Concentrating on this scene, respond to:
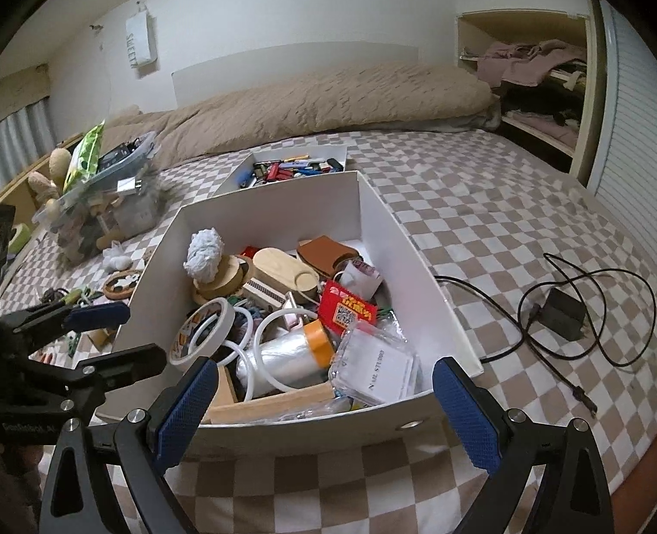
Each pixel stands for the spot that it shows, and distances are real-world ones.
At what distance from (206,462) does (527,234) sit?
588 mm

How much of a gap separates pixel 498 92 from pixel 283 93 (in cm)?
90.2

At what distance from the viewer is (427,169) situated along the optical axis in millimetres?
608

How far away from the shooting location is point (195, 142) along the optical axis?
2.787 ft

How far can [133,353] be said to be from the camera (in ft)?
0.345

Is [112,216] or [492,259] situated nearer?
[492,259]

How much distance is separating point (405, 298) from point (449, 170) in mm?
506

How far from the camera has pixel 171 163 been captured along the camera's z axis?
863mm

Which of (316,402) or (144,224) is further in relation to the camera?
(144,224)

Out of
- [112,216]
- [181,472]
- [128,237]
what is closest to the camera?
[181,472]

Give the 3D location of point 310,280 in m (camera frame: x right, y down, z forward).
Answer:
(-0.021, 0.016, 0.308)

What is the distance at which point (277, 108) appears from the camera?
81.1 cm

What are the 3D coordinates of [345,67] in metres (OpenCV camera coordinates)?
(0.075, -0.898, 0.953)

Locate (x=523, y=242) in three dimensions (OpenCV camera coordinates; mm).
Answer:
(345, -50, 380)

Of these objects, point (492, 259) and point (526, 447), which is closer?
point (526, 447)

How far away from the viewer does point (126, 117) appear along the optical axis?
830mm

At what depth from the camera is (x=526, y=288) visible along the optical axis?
30.8cm

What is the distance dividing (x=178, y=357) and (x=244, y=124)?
865mm

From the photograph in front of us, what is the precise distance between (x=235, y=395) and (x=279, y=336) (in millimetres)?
70

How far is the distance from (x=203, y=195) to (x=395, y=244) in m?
0.558

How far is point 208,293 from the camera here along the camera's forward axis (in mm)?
303

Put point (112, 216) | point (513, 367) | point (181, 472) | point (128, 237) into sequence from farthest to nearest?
point (128, 237)
point (112, 216)
point (513, 367)
point (181, 472)

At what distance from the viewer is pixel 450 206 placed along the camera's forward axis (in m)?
0.478
